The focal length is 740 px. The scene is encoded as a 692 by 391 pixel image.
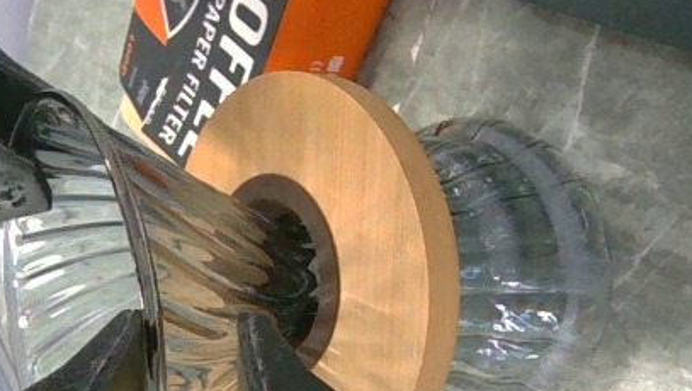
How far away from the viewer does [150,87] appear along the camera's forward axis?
1.245ft

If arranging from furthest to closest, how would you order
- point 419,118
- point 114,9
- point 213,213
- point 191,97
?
point 114,9 → point 191,97 → point 419,118 → point 213,213

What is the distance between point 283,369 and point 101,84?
50.6 centimetres

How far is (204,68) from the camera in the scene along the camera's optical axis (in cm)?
34.4

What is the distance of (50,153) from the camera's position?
0.193 metres

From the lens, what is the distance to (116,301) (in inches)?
7.33

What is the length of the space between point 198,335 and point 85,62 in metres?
0.479

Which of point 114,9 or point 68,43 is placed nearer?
point 114,9

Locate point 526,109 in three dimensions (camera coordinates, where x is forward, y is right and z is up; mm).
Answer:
(282, 63, 31)

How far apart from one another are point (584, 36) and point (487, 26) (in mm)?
40

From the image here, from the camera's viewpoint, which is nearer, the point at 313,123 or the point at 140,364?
the point at 140,364

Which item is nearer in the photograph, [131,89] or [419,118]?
[419,118]

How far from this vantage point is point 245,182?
0.226 meters

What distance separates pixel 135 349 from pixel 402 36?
23.1 cm

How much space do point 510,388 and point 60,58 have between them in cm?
52.5

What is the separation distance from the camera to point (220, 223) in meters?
0.190

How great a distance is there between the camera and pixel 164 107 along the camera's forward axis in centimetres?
36.4

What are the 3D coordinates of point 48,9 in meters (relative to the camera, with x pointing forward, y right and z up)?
(0.649, -0.273, 0.172)

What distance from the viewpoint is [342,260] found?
19.4cm

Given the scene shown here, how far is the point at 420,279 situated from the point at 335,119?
0.160 ft

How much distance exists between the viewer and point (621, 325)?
25.7 centimetres

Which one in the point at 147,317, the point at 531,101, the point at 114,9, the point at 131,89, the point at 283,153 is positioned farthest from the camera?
the point at 114,9

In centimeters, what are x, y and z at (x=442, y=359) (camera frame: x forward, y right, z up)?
(18.0, 2.2, -3.9)
